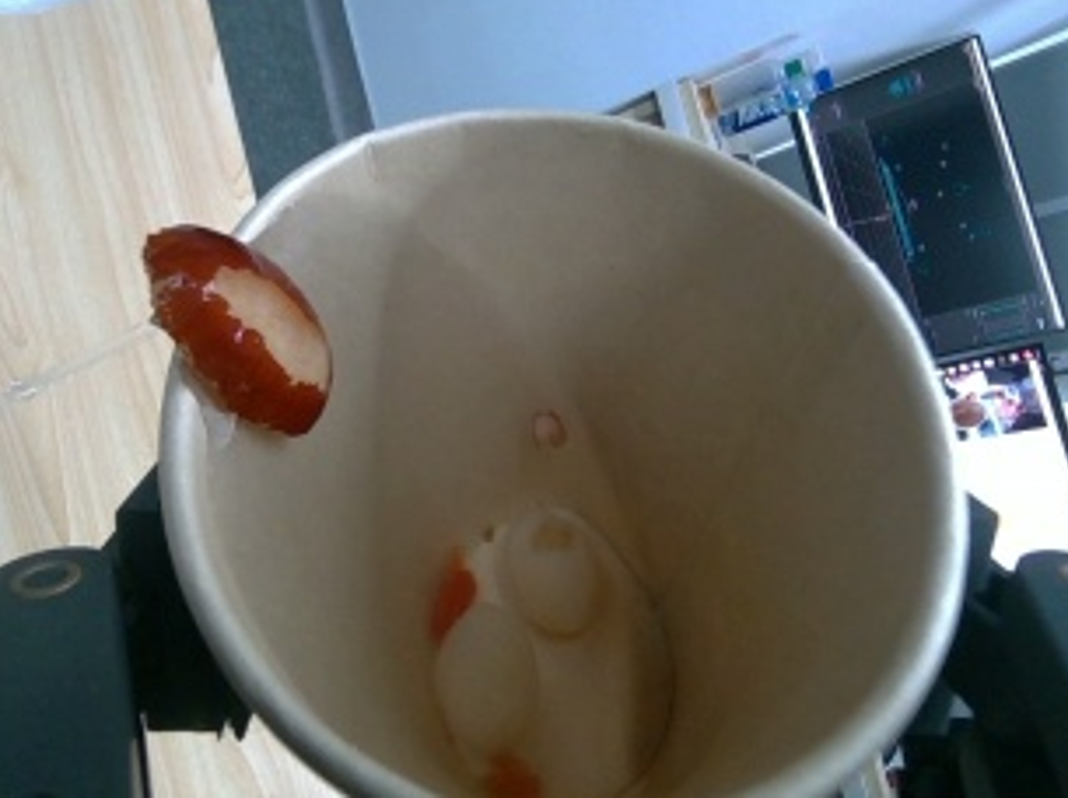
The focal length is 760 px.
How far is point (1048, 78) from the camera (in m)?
1.683
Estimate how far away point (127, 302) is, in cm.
41.4
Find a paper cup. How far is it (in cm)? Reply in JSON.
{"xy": [551, 264], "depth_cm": 12.6}
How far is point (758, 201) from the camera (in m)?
0.097
